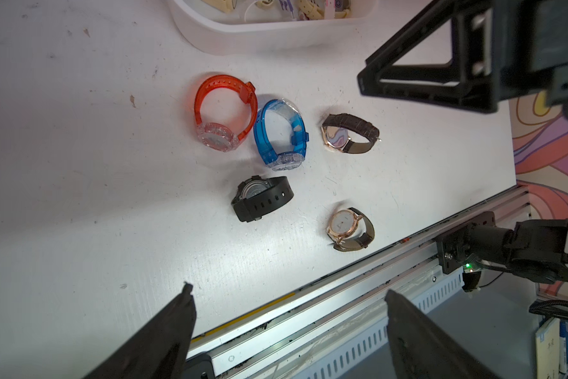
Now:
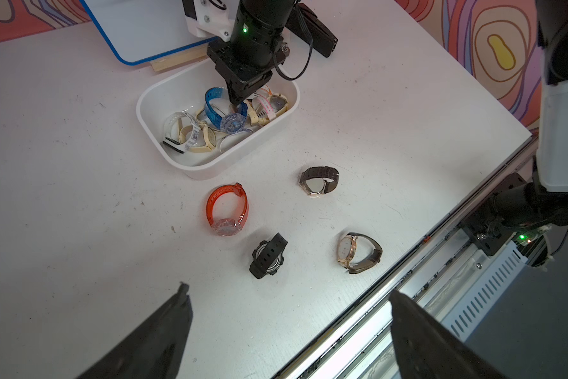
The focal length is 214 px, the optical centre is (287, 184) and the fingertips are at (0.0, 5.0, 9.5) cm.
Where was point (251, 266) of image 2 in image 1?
[237, 203]
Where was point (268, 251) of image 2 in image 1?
[270, 196]
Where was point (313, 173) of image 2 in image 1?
[350, 122]
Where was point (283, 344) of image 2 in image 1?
[240, 297]
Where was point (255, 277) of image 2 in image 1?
[238, 217]
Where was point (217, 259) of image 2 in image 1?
[188, 173]
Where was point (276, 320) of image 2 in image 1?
[240, 270]
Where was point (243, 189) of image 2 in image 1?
[255, 96]
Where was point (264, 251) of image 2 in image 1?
[265, 194]
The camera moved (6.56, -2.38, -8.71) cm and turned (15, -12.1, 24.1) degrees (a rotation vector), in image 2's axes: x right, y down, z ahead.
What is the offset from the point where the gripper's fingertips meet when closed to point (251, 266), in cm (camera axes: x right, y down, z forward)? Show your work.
In image 1: (237, 203)
Lens distortion: small
Corrected for the turn = (237, 203) rotated by (-15, 12.1, -24.1) degrees = (305, 270)
Shift in x = 305 - 251 = 54 px
Pixels from centre = 305 - 287 = 18 px
Depth = (focal length * move right - pixels from centre * move ahead) / shift = (214 * 6.56 - 18 * (-8.71)) / 54 = (1403.84 - (-156.78)) / 54 = 1560.62 / 54 = 28.9 cm
Right of the camera: about -4.9 cm
Down from the camera: about 10.4 cm
From the fingertips = (right, down, depth) - fingertips = (-4.9, 10.4, 28.9) - (0.0, 5.0, 9.5) = (-4.9, 5.4, 19.4) cm
Would the fingertips close on that exact spot? no
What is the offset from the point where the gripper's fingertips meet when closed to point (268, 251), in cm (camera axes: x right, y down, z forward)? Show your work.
In image 1: (270, 196)
Lens distortion: small
Corrected for the turn = (270, 196) rotated by (-15, 12.1, -24.1) degrees = (334, 250)
Shift in x = 334 - 268 = 66 px
Pixels from centre = 334 - 287 = 47 px
Depth = (focal length * move right - pixels from centre * move ahead) / shift = (214 * 6.56 - 47 * (-8.71)) / 66 = (1403.84 - (-409.37)) / 66 = 1813.21 / 66 = 27.5 cm
Right of the camera: about -2.5 cm
Down from the camera: about 8.0 cm
From the fingertips = (right, down, depth) - fingertips = (-2.5, 8.0, 27.5) - (0.0, 5.0, 9.5) = (-2.5, 3.0, 18.0) cm
Would the fingertips close on that exact spot? no
